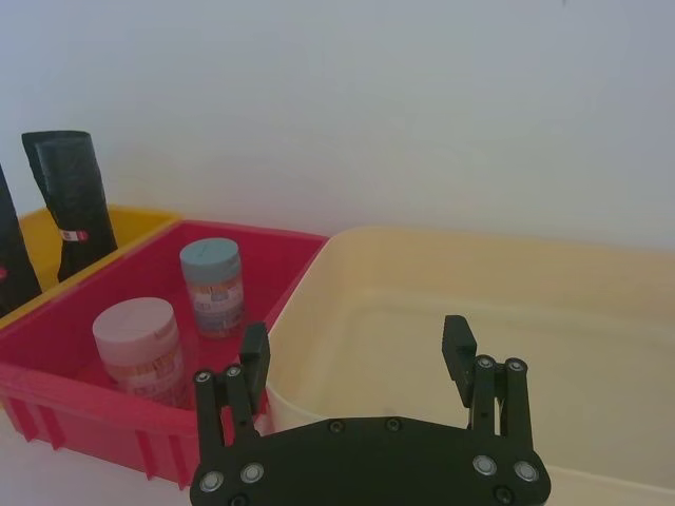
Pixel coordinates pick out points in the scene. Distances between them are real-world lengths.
the point at (267,222) / the point at (405,284) distance: 174 mm
nearer the camera, the point at (590,428) or the point at (330,171): the point at (590,428)
the point at (57,293) to the point at (330,171) dist: 262 mm
farther from lens, the point at (267,222) or the point at (317,347): the point at (267,222)
estimated 3D distance, the point at (68,230) to the point at (590,428): 472 mm
the point at (57,293) observed depth: 318 mm
the point at (68,230) camera distance: 397 mm
viewer distance to the point at (405,284): 413 mm
